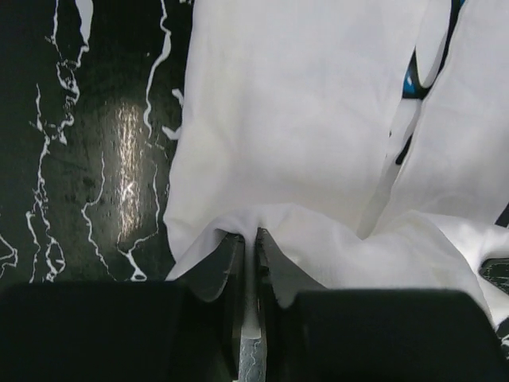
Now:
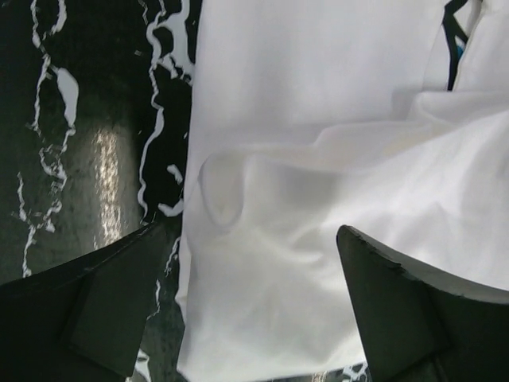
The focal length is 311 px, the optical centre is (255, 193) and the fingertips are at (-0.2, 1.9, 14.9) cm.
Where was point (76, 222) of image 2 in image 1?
[87, 136]
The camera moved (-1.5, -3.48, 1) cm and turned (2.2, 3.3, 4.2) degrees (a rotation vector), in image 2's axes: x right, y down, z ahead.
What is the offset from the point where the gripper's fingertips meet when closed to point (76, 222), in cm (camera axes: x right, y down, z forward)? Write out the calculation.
In image 1: (87, 136)
Lens distortion: small
Corrected for the turn = (87, 136) rotated by (-2.2, -3.3, -4.2) degrees = (61, 160)
Shift in y = 160 - 222 = -62 px
Pixels from centre = 160 - 193 = -33 px
Depth = (focal length * move down - pixels from centre * move ahead) / shift = (311 * (-3.48) - (-33) * 1) / (-62) = (-1082.28 - (-33)) / (-62) = -1049.28 / (-62) = 16.9 cm
Right of the camera = (x - centre x) * depth / focal length = (76 - 255) * 16.9 / 311 = -9.7 cm
Down from the camera = (y - centre y) * depth / focal length = (222 - 193) * 16.9 / 311 = 1.6 cm
From the fingertips = (right, down, depth) - fingertips = (-9.7, 1.6, 16.9) - (-0.2, 1.9, 14.9) = (-9.5, -0.3, 2.0) cm
Between the fingers? no
